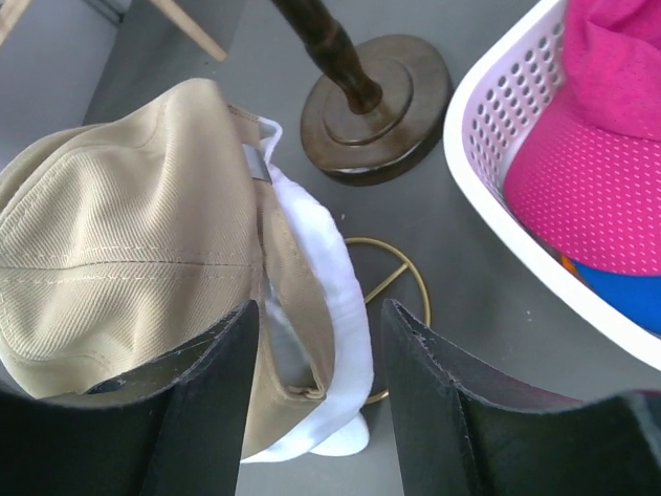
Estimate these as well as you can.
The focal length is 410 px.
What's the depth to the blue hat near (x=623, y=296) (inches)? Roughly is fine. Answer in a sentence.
It's about 9 inches away.
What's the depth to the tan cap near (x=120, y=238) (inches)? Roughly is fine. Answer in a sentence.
It's about 6 inches away.
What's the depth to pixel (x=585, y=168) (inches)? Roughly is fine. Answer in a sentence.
It's about 9 inches away.
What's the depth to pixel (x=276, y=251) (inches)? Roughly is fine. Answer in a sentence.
It's about 6 inches away.
